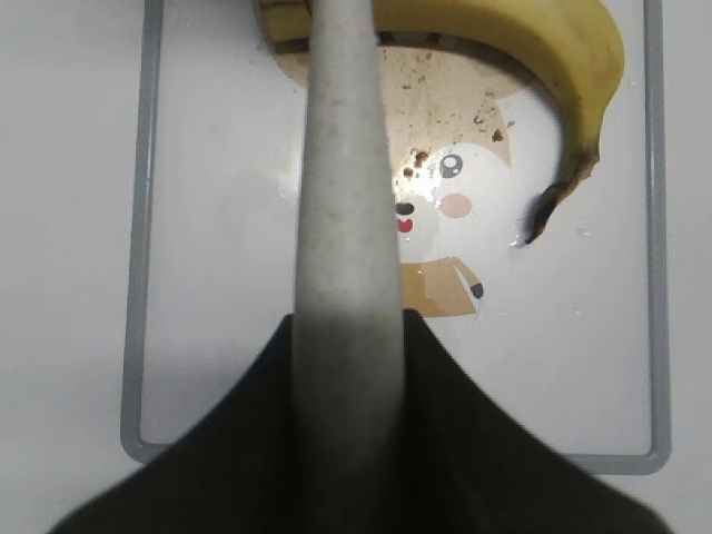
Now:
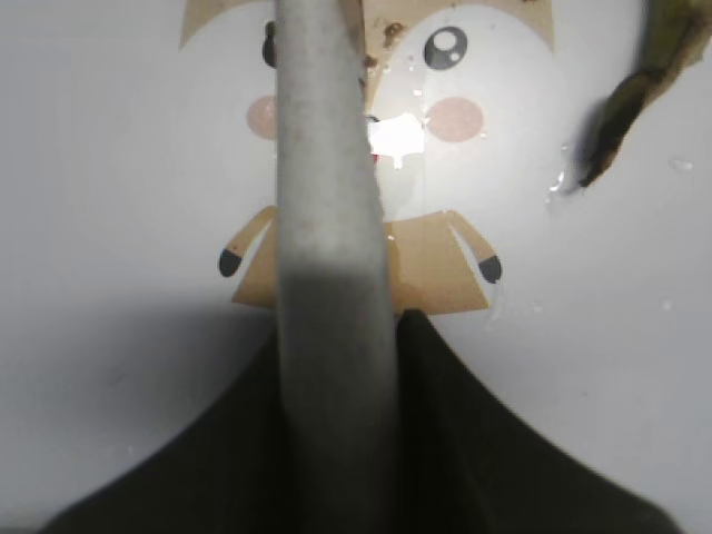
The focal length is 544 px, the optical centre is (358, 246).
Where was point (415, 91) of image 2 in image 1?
[433, 190]
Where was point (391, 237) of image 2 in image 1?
[420, 271]
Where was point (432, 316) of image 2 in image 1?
[443, 318]
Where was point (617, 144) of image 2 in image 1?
[545, 222]
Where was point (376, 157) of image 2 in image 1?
[411, 226]
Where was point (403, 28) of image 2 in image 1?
[426, 155]
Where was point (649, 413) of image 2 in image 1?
[569, 375]
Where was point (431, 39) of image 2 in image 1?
[442, 161]
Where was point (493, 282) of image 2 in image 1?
[478, 298]
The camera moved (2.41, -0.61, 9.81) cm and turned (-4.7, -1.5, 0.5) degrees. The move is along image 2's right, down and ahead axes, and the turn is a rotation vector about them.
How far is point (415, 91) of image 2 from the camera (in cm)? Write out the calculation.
Match in image 1: (433, 190)
Lens distortion: small
Corrected for the turn = (433, 190) rotated by (4.7, 1.5, -0.5) degrees = (448, 143)
Parallax in y = 143 − 91 = 52 px
Pixels from centre = 143 − 246 = -103 px
Depth = (focal length × move down − pixels from centre × move ahead) / parallax = (544 × (-0.61) − (-103) × 9.81) / 52 = (-331.84 − (-1010.43)) / 52 = 678.59 / 52 = 13.0 cm
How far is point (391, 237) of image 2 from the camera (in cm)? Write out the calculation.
Match in image 1: (420, 271)
Lens distortion: small
Corrected for the turn = (420, 271) rotated by (4.7, 1.5, -0.5) degrees = (434, 226)
Parallax in x = 434 − 391 = 43 px
Pixels from centre = 434 − 358 = 76 px
Depth = (focal length × move right − pixels from centre × move ahead) / parallax = (544 × 2.41 − 76 × 9.81) / 43 = (1311.04 − 745.56) / 43 = 565.48 / 43 = 13.2 cm
